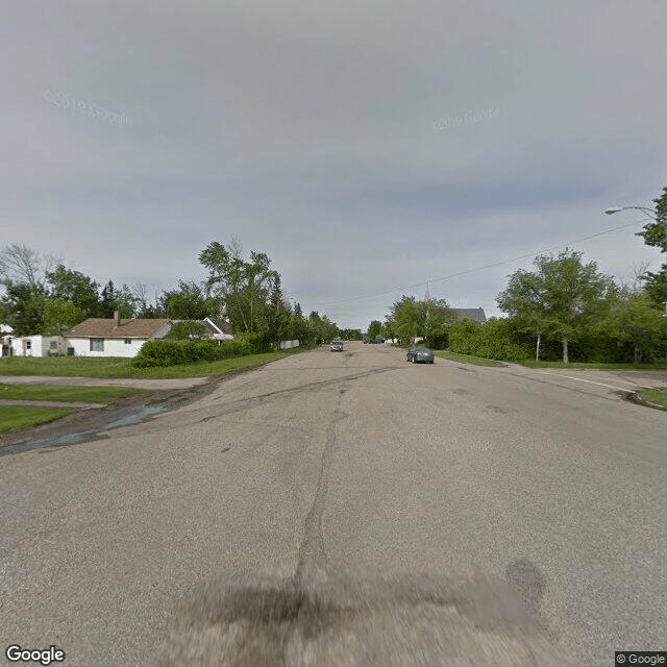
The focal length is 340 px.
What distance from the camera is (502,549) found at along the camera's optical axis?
2.97m

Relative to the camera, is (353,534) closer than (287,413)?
Yes

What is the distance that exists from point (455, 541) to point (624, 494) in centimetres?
254

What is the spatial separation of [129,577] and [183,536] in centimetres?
60

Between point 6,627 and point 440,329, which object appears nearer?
point 6,627

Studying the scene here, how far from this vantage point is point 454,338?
131ft

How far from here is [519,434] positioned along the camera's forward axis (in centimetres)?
675

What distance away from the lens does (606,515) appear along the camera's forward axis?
3.57 m

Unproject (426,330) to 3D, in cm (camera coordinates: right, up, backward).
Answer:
(1368, 38, -5047)

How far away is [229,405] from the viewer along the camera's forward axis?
10.0 m

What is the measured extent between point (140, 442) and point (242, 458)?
7.99 ft

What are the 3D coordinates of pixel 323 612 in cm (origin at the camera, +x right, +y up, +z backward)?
(-7, -188, -231)

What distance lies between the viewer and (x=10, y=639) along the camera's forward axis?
6.93ft

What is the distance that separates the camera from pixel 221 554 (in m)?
2.91

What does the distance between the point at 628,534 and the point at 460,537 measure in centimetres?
160

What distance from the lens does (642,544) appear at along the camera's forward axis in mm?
3068

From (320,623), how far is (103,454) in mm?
5190

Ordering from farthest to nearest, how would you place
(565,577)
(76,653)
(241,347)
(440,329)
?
(440,329), (241,347), (565,577), (76,653)

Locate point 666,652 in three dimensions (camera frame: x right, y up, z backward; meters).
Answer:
(1.99, -1.91, -2.05)

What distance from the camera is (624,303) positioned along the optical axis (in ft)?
88.1

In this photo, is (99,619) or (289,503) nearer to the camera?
(99,619)

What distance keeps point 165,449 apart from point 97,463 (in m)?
0.97

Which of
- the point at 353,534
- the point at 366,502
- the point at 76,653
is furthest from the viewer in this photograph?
the point at 366,502
